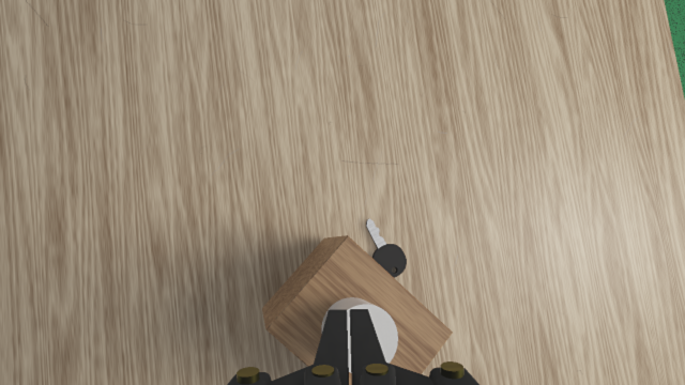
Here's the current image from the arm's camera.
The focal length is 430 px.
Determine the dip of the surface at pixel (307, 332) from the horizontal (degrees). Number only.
0
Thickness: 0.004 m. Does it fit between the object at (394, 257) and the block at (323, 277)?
Yes.
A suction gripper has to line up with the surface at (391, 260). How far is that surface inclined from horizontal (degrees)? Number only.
0
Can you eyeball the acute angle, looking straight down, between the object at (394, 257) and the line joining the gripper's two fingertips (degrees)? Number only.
64
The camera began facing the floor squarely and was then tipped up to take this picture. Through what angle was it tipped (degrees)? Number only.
14
